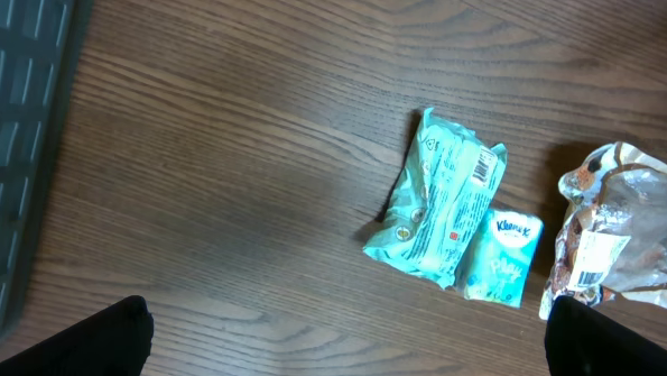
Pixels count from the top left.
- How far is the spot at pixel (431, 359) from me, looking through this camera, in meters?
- Approximately 0.321 m.
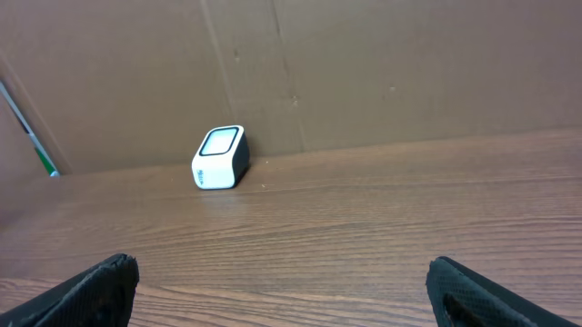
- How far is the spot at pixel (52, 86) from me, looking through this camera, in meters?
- Approximately 0.790 m.
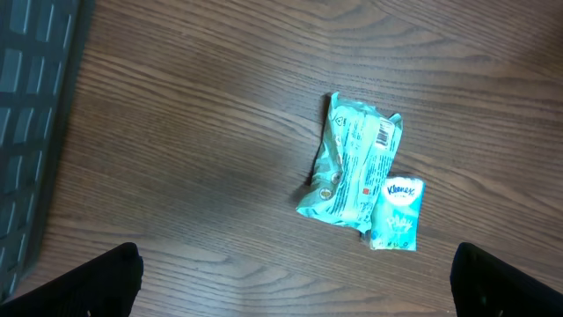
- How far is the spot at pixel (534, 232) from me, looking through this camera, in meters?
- Approximately 0.329 m.
